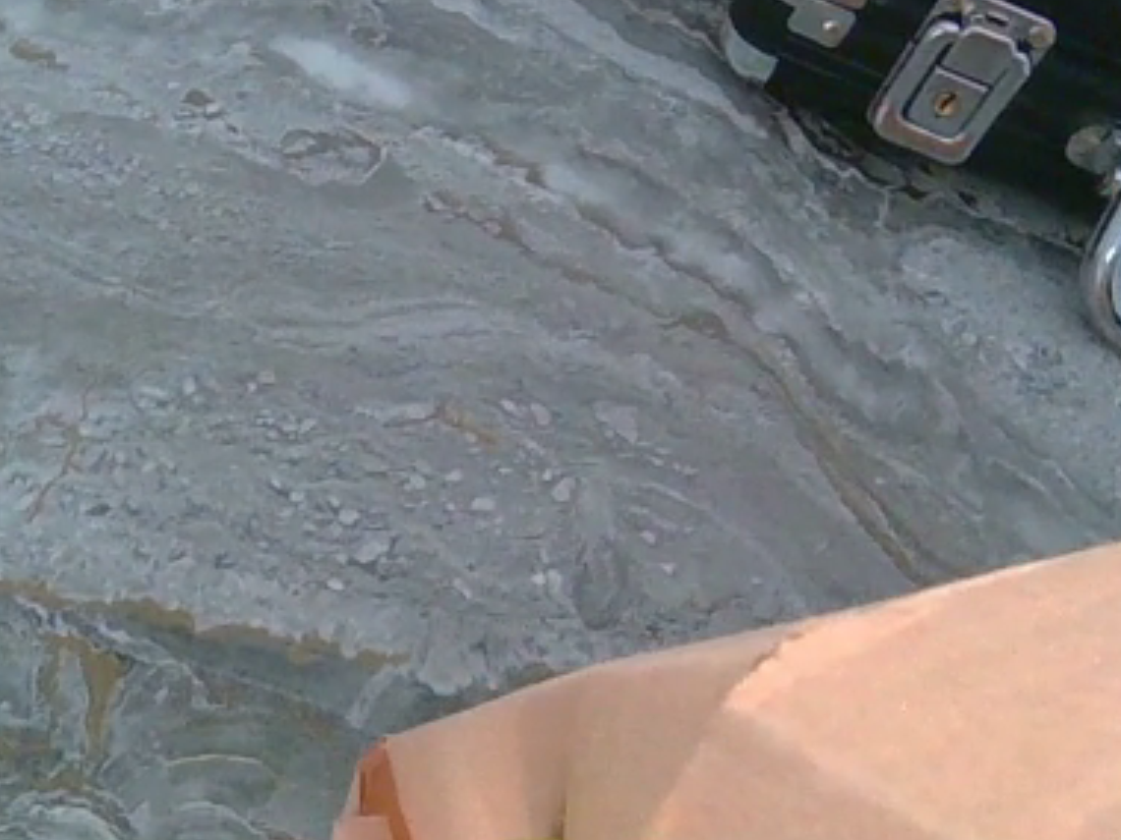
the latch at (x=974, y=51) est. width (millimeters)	26
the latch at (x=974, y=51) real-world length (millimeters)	37
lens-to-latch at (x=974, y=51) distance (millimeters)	250
